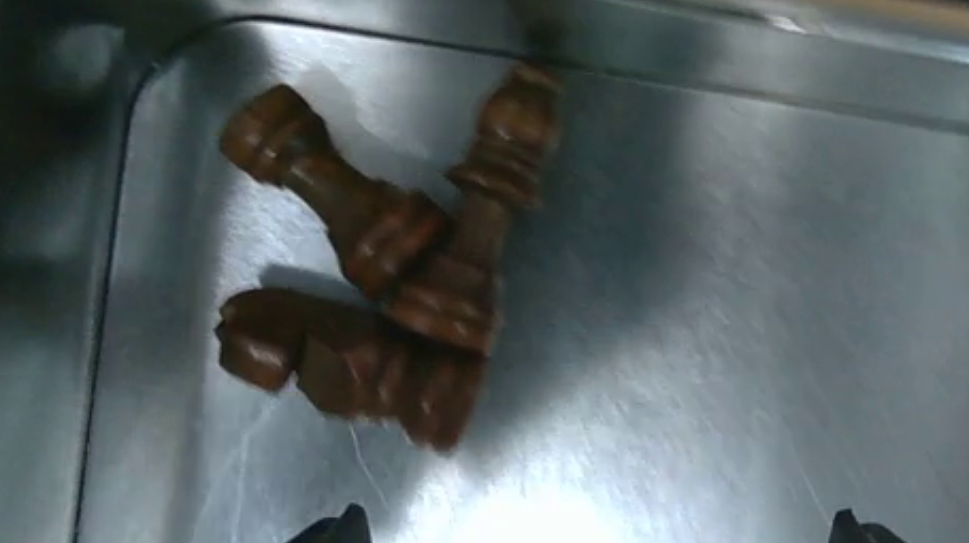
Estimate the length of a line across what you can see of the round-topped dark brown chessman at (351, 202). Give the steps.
Actual size ~ 3.3 cm
Endpoints: (249, 100), (411, 262)
Apparent size = sqrt((411 - 249)**2 + (262 - 100)**2) = 229 px
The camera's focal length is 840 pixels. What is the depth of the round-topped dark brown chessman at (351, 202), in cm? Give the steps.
Distance = focal length * actual size / apparent size = 840 * 3.3 / 229 = 12.1 cm
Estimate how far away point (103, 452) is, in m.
0.13
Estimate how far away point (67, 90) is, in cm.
10.6
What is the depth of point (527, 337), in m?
0.14
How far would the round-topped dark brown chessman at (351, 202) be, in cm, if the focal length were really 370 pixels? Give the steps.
Distance = focal length * actual size / apparent size = 370 * 3.3 / 229 = 5.3 cm
